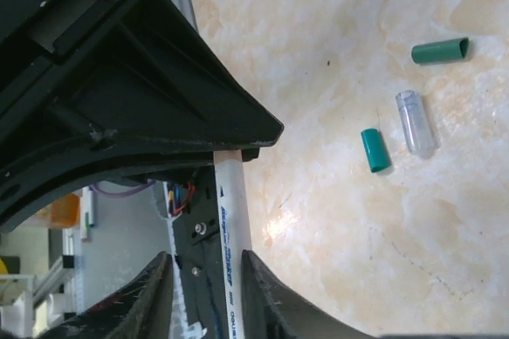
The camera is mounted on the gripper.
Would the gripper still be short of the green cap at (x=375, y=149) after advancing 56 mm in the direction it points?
Yes.
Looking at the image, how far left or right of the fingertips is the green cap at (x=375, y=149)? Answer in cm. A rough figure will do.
Right 12 cm.
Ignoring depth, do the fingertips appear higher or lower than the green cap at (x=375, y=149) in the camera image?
Lower.
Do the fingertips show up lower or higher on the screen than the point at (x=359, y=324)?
Higher.
